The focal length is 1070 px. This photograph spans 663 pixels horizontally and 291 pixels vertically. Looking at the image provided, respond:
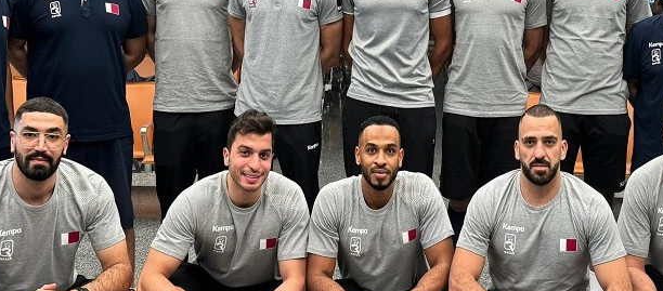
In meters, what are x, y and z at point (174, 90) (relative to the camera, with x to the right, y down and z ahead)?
(-0.67, -0.24, 4.70)

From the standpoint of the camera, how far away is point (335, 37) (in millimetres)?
4687

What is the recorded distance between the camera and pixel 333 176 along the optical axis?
877 cm

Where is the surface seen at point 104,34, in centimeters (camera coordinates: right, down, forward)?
(-94, -46, 455)

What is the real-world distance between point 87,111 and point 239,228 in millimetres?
1098

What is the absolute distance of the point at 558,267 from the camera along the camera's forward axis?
11.9 ft

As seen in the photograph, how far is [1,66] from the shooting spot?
177 inches

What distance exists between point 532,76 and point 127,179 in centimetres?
305

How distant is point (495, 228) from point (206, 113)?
5.21 feet

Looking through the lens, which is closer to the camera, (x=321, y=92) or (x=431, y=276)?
(x=431, y=276)

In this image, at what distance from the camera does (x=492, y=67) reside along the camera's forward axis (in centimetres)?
458

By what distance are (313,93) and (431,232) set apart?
1.04 metres

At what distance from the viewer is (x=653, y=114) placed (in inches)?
172

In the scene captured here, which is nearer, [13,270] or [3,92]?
[13,270]

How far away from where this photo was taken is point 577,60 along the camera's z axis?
4.55 metres

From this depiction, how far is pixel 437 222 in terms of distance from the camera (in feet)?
12.4

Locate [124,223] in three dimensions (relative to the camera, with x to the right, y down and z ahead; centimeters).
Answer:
(-88, 33, 470)

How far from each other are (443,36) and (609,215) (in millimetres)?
1422

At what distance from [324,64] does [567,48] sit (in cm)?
108

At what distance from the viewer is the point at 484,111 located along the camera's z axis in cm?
461

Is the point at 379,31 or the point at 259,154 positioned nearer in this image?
the point at 259,154
